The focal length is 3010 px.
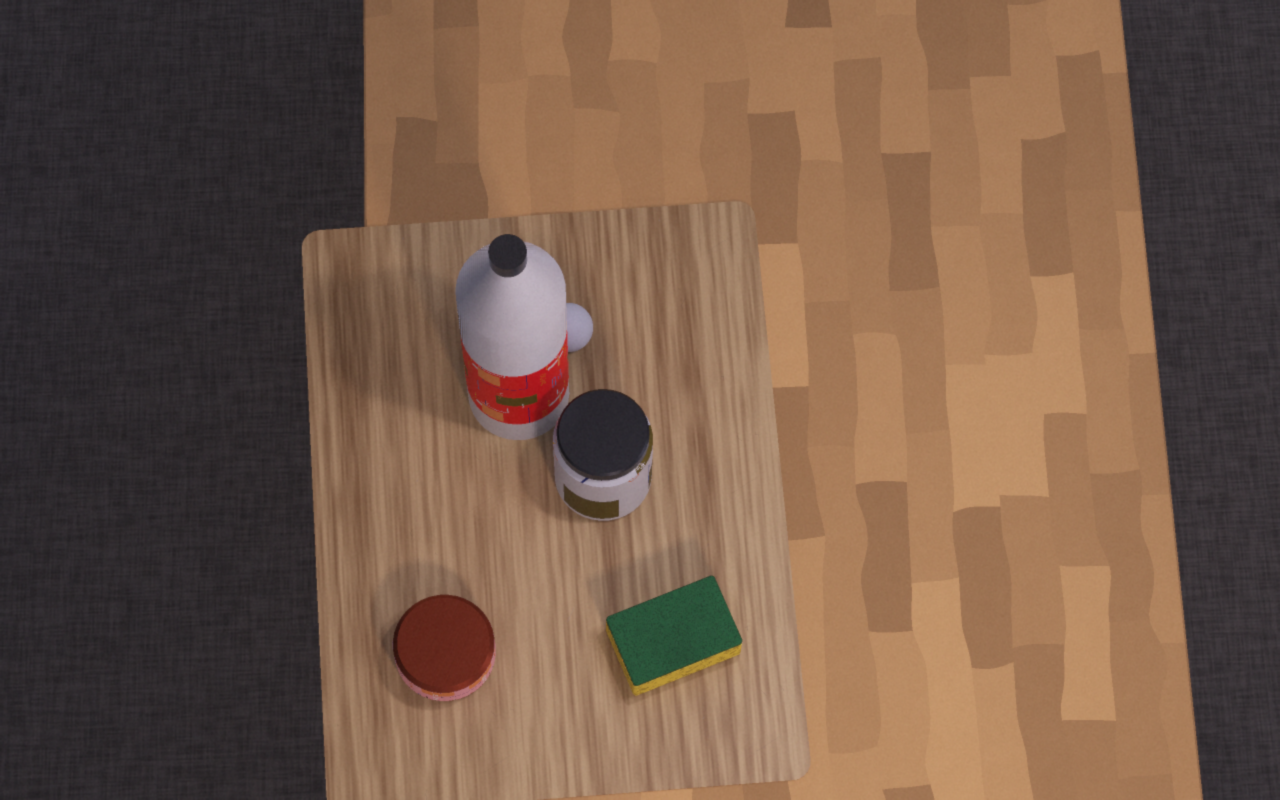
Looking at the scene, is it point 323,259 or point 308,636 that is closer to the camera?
point 323,259

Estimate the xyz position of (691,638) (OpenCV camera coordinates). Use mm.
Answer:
(43, 199, 2502)

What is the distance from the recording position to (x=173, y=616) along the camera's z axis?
11.346 ft

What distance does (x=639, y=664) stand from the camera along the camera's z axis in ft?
8.183

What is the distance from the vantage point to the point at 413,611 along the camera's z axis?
2.510 m

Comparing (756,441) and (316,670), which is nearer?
(756,441)

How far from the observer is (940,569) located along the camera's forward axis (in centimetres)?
256.6

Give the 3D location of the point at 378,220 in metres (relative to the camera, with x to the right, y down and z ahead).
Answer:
(-0.233, -0.160, 2.674)

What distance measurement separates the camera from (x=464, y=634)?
2504mm

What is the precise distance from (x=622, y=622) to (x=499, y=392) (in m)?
0.217

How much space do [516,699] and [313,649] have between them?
965mm

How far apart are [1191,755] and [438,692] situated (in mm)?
630

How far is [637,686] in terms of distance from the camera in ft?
8.187

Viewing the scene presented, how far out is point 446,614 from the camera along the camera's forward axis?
2.510m

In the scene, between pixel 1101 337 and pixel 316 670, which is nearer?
pixel 1101 337

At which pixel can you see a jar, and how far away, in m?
(603, 454), 2.476 m

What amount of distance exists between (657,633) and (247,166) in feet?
4.403

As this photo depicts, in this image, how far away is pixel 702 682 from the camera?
2528 millimetres

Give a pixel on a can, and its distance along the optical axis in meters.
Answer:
[444,647], 2.500 meters
